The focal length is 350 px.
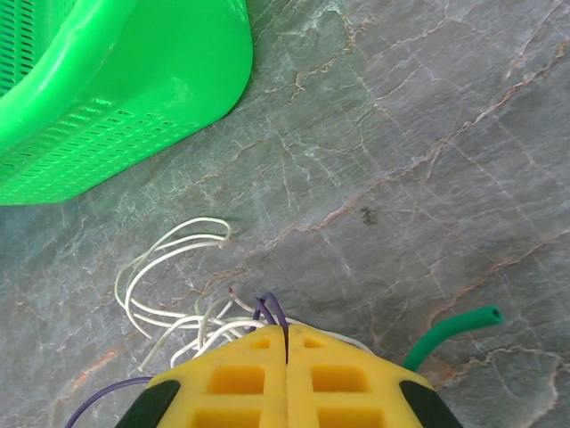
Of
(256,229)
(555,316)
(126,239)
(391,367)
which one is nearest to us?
(391,367)

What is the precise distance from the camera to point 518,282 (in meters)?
0.114

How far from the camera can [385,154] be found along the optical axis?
14.3 centimetres

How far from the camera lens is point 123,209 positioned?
0.743ft

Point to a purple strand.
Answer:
(280, 309)

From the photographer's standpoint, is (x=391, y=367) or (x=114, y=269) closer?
(x=391, y=367)

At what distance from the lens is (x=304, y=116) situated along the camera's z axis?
16.6cm

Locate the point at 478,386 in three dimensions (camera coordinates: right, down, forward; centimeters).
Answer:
(6.4, 5.9, 11.6)

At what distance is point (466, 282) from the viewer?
122 millimetres

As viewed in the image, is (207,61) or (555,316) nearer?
(555,316)

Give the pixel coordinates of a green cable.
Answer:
[450,334]

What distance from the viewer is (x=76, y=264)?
0.808 feet

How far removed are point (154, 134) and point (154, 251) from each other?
2.82 inches

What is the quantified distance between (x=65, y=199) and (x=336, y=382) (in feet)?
0.779

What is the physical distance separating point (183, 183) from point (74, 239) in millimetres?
114

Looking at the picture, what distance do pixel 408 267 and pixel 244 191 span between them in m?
0.088

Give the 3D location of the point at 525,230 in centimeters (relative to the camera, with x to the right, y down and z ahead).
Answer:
(7.9, 0.6, 11.5)

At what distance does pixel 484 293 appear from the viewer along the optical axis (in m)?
0.119

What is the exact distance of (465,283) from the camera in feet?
0.401
